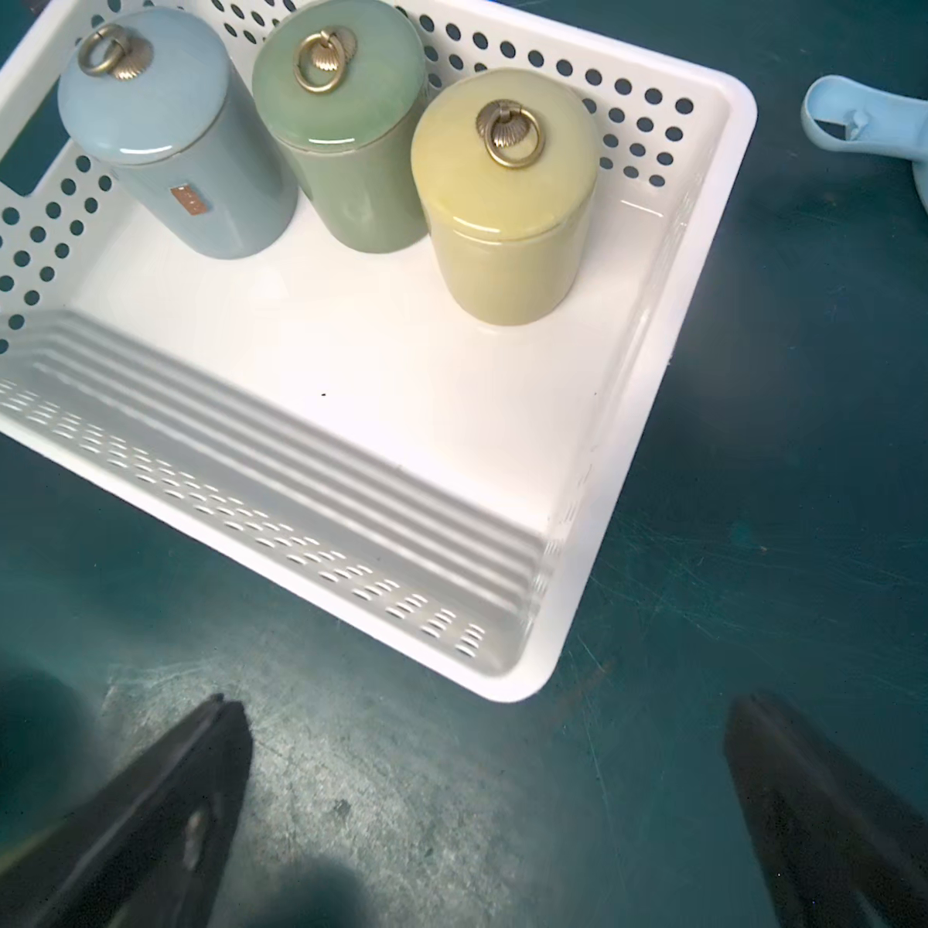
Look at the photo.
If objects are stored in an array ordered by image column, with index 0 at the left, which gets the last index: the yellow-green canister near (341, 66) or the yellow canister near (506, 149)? the yellow canister
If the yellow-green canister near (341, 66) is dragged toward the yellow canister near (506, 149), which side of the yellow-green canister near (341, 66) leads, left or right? right
